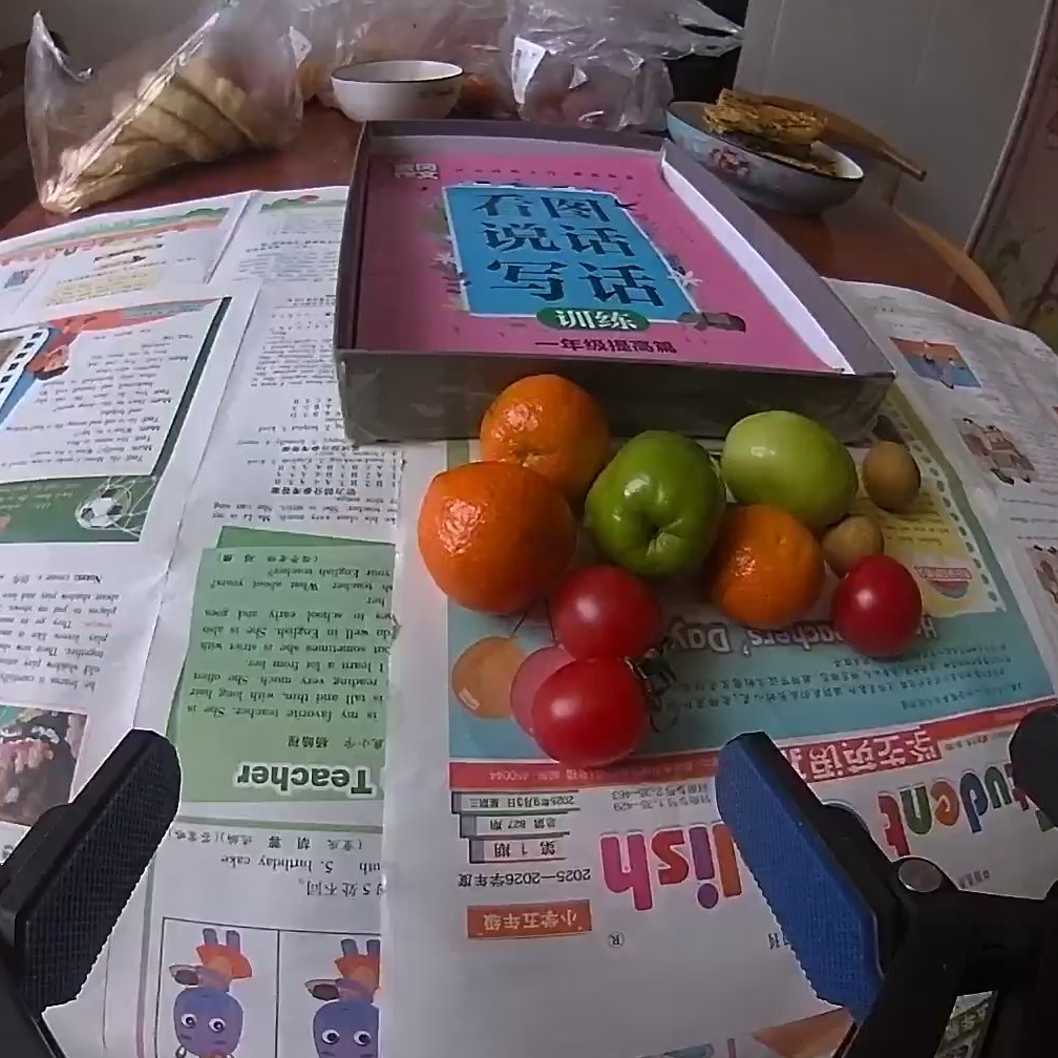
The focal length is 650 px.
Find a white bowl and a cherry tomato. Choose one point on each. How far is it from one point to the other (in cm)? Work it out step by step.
White bowl: at (376, 91), depth ~ 41.8 cm
Cherry tomato: at (592, 706), depth ~ 14.5 cm
Gap across the image ~ 41.2 cm
Depth gap = 41.8 - 14.5 = 27.3 cm
Distance = sqrt(gap across the image**2 + depth gap**2) = sqrt(41.2**2 + 27.3**2) = 49.4 cm
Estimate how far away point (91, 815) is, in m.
0.075
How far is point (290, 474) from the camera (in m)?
0.219
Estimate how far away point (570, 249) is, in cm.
31.3
